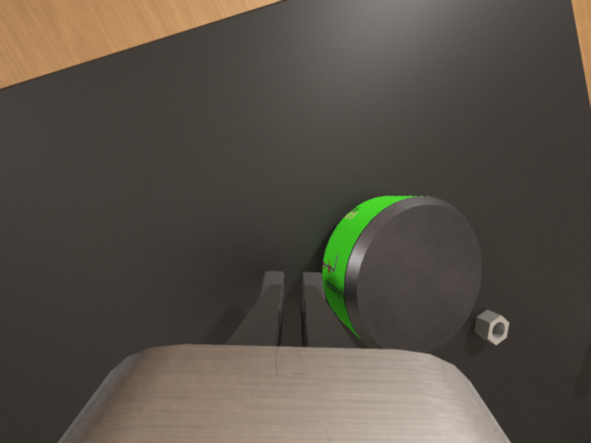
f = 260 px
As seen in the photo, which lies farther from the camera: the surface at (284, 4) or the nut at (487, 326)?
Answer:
nut at (487, 326)
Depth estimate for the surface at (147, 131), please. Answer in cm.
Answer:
11.8
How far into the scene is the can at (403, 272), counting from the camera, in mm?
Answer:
126
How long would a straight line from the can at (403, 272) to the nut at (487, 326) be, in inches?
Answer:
4.5
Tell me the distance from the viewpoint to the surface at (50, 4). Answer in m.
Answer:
0.800
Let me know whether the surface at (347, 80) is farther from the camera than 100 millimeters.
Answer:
yes
